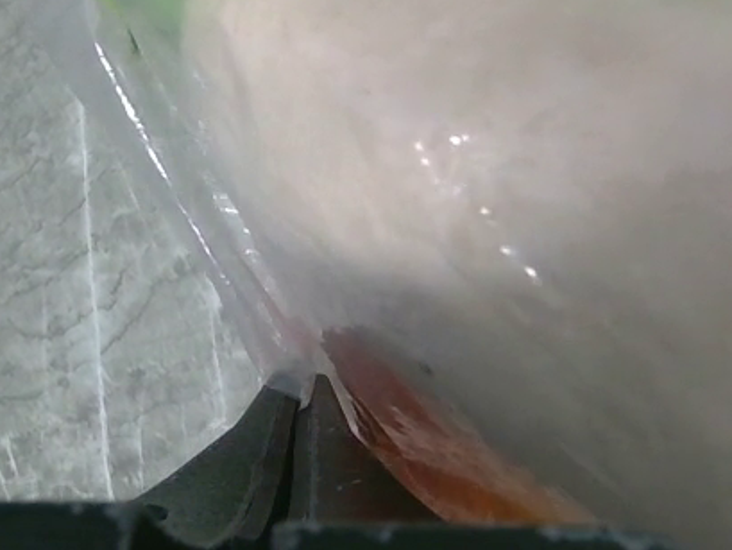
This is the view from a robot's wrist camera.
- Pixel (74, 49) closer than 400 mm to the lens? Reply YES or NO.
= YES
- From this vantage point, how far off is pixel (158, 366), in mm? Just the number.
= 193
- Find out if pixel (654, 373) is farther than 300 mm from the camera
Reply YES or NO.
= NO
- Given pixel (42, 287) and pixel (612, 119), return the one closer to the camera.
= pixel (612, 119)
- What distance is pixel (680, 355) from the camera at, in mm? Just the number.
= 146
- Find the depth of pixel (731, 436). (in mm) Just the number.
= 148
- Next, the distance between pixel (158, 366) and pixel (612, 119). (in mm) Just the number.
= 131
